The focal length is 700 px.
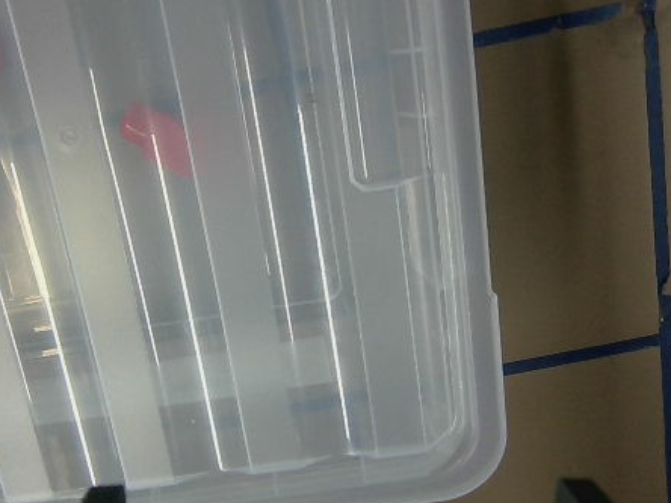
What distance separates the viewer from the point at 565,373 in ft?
1.76

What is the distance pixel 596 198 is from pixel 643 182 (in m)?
0.03

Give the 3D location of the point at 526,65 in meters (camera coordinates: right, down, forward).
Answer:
(0.126, -0.123, 0.469)

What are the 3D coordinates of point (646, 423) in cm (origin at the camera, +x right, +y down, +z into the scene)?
(23.8, 13.2, 55.4)

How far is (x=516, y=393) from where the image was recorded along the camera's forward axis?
53.8cm

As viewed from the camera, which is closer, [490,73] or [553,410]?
[490,73]

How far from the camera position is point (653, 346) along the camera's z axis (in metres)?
0.54

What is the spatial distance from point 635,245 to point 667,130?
0.08 m

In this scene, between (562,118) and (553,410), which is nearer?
(562,118)

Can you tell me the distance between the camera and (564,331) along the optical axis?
52.6cm

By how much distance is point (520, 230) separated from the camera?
0.50 m

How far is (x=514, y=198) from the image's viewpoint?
1.621 ft

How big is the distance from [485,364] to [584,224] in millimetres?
213

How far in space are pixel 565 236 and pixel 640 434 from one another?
6.92 inches

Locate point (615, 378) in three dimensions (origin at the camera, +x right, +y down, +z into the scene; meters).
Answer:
(0.210, 0.095, 0.541)

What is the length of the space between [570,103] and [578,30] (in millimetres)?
47

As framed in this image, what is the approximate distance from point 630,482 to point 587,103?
0.993 ft

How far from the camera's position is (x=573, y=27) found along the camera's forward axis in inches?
18.27

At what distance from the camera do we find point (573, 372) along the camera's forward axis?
536 millimetres

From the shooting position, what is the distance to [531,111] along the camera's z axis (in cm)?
47.7
